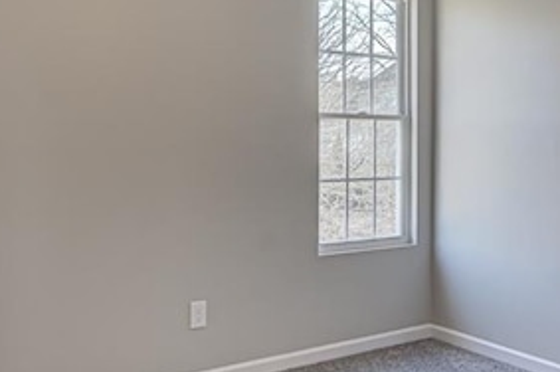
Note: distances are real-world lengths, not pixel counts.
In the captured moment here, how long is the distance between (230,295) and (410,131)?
1465 mm

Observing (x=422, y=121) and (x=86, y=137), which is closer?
(x=86, y=137)

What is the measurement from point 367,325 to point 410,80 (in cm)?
144

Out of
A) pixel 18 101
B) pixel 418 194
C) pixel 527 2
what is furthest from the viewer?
pixel 418 194

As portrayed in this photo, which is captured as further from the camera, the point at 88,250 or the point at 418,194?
the point at 418,194

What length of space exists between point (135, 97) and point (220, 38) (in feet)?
1.72

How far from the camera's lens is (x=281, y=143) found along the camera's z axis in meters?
3.67

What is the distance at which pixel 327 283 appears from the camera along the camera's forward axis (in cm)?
387

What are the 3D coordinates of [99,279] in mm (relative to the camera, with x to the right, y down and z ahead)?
(-776, 402, 3215)

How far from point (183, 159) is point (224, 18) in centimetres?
71

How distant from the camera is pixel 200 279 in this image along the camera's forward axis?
3.47m

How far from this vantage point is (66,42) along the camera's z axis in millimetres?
3064

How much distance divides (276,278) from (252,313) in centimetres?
21

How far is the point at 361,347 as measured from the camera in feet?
13.1

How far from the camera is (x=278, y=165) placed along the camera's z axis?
366 centimetres

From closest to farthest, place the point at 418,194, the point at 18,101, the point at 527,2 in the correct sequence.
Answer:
the point at 18,101 < the point at 527,2 < the point at 418,194

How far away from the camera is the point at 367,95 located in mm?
4044

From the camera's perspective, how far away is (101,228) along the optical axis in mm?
3194

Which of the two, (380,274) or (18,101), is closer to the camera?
(18,101)

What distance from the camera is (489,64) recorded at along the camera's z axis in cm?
381

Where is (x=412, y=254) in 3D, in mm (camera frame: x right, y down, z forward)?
(787, 398, 4191)

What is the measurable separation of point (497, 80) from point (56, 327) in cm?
250

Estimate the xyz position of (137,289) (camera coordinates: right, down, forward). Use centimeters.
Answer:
(-63, 46, 331)
